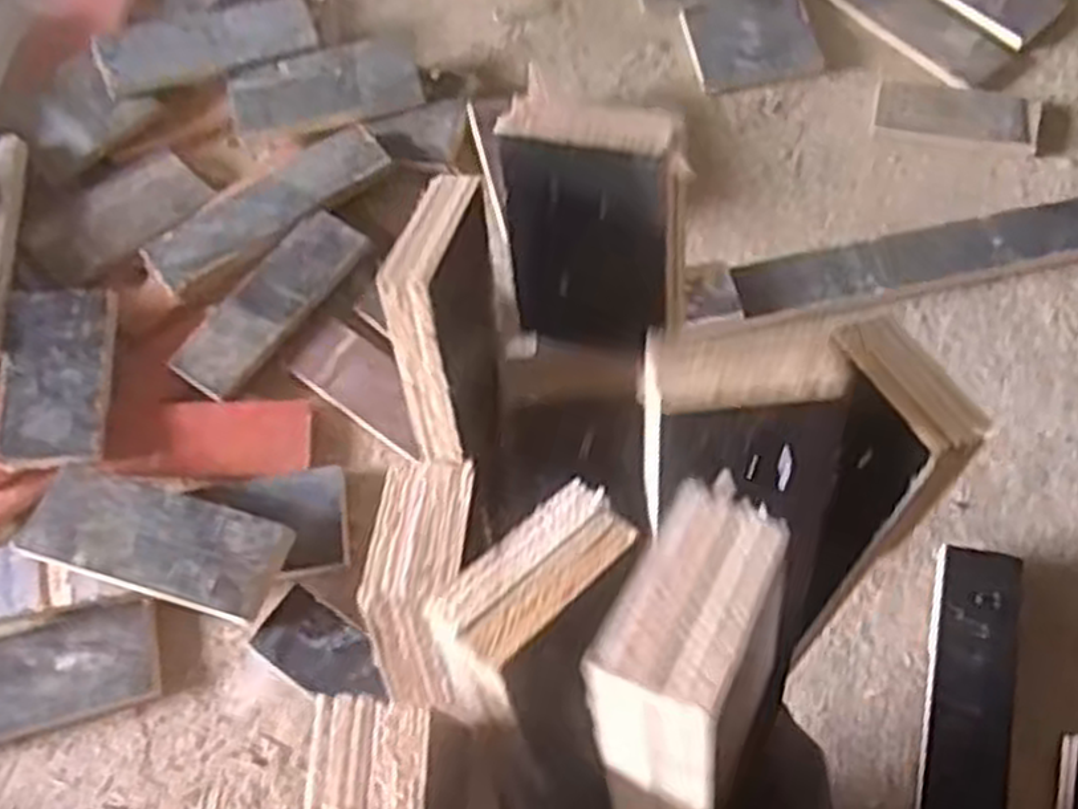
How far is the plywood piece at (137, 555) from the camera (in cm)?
62.4
